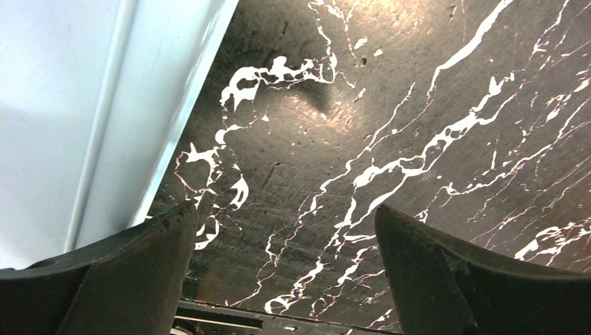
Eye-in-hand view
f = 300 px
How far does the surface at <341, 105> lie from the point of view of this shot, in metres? 0.176
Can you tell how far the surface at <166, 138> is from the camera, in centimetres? 17.2
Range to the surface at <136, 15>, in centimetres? 13.4
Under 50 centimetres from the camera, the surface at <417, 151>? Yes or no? yes
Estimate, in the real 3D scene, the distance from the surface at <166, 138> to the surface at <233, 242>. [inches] 4.0
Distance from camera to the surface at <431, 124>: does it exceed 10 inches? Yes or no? no
